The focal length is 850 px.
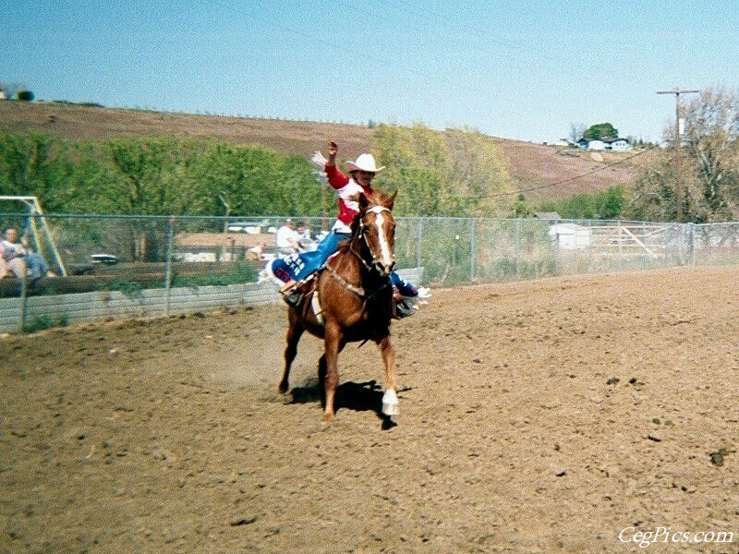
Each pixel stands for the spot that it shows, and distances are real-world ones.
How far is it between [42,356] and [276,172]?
85.1 ft

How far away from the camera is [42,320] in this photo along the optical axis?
49.5 feet

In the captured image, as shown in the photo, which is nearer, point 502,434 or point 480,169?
point 502,434

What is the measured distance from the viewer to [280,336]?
15078 millimetres

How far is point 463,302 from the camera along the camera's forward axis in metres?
20.2

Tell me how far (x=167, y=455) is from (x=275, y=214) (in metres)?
29.6

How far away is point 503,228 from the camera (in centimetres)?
2920

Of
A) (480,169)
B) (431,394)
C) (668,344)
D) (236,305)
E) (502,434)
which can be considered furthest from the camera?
(480,169)

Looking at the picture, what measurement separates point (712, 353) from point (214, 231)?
12.5m

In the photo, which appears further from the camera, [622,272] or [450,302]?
[622,272]

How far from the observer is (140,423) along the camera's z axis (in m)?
8.37

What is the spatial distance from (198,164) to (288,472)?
2824 centimetres

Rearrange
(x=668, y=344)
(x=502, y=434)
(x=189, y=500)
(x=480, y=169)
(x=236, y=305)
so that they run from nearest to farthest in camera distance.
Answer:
(x=189, y=500), (x=502, y=434), (x=668, y=344), (x=236, y=305), (x=480, y=169)

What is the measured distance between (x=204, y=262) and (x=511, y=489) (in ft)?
45.9

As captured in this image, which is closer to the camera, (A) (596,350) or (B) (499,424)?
(B) (499,424)

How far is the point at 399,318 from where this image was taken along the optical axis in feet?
31.6

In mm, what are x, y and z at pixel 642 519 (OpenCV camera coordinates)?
(1759, 1563, 5496)

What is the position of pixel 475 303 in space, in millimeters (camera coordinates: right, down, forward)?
(2454, 611, 19781)

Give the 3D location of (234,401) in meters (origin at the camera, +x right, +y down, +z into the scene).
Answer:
(-1.54, 1.41, 9.69)

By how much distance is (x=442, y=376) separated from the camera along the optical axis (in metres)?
10.3

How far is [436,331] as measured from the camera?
14570 millimetres

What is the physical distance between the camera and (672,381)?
28.8ft

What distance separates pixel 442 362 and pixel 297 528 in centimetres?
582
